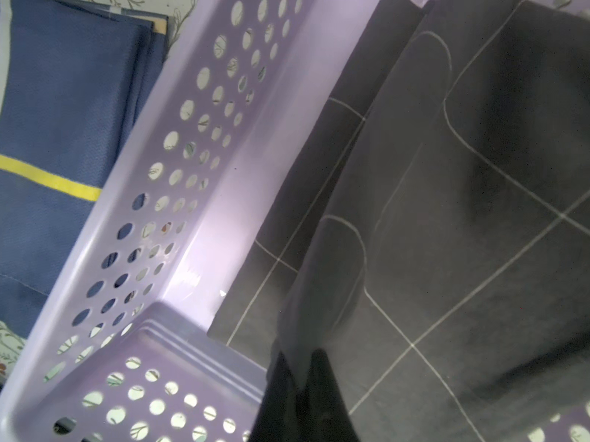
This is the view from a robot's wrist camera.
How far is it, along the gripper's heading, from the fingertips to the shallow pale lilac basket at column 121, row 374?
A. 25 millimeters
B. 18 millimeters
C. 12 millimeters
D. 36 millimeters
D. 36 millimeters
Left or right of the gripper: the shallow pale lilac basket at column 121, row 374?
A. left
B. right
A. left
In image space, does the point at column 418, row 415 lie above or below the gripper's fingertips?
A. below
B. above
A. below
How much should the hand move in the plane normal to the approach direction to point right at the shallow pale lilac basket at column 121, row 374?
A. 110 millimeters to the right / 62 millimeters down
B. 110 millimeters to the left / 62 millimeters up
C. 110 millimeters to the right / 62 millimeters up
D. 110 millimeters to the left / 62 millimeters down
D. 110 millimeters to the left / 62 millimeters down
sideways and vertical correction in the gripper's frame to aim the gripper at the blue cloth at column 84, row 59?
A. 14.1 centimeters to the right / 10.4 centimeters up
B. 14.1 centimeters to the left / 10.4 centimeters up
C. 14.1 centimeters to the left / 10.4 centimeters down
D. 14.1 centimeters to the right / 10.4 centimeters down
B. 14.1 centimeters to the left / 10.4 centimeters up
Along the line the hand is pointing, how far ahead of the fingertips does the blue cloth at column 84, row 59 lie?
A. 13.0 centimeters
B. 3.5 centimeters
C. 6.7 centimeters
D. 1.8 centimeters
A. 13.0 centimeters
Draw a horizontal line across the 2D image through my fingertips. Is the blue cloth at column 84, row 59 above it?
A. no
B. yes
B. yes
